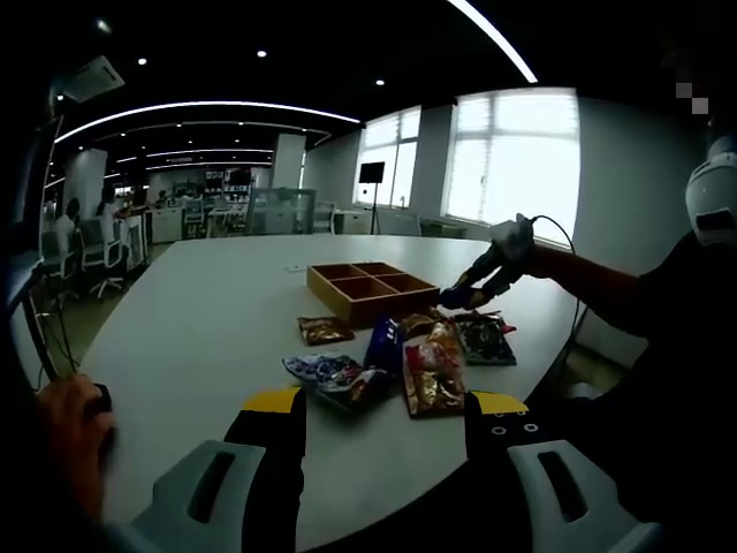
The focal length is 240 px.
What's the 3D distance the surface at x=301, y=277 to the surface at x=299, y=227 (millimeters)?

934 mm

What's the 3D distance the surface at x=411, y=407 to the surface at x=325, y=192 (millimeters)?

5680 mm

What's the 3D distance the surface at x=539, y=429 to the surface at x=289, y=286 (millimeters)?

514 mm

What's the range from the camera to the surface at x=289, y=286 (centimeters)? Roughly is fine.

50 cm

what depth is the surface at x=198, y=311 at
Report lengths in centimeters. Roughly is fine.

33 cm

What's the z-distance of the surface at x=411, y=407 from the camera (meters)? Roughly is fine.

0.22 m

